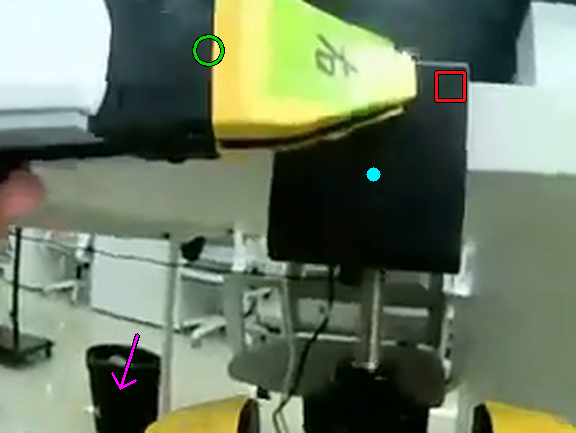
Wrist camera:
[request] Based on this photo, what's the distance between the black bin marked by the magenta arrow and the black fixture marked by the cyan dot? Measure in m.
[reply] 1.298
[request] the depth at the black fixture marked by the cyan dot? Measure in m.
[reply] 0.107
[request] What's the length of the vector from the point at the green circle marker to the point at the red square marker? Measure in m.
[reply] 0.062
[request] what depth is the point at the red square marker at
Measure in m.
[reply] 0.102
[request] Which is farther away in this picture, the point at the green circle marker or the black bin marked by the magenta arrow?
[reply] black bin marked by the magenta arrow
